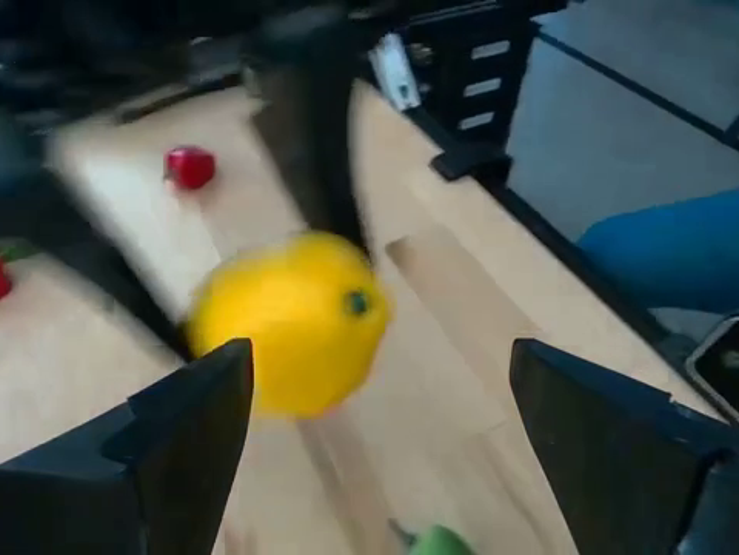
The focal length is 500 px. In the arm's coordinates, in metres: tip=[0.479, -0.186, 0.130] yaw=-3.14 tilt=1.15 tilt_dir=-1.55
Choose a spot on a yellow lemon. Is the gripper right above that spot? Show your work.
Yellow lemon: pixel (296, 298)
Going straight down, the gripper lands: below the image
Error right in the image ≈ -0.020 m
Error up in the image ≈ 0.017 m
Image right, in the arm's axes = (cos(yaw), sin(yaw)) = (cos(-3.14), sin(-3.14)) = (-1.000, -0.002)
Image up, in the arm's axes = (-sin(yaw), cos(yaw)) = (0.002, -1.000)
Move = error right × image right + error up × image up = -0.020 × (-1.000, -0.002) + 0.017 × (0.002, -1.000) = (0.020, -0.017) m
New position = tip + move = (0.479, -0.186) + (0.020, -0.017) = (0.499, -0.203) m
Distance to move = √(0.020² + (-0.017)²) = 0.026 m
Lined up (within 0.02 m)? 0.026 ≥ 0.02, so no
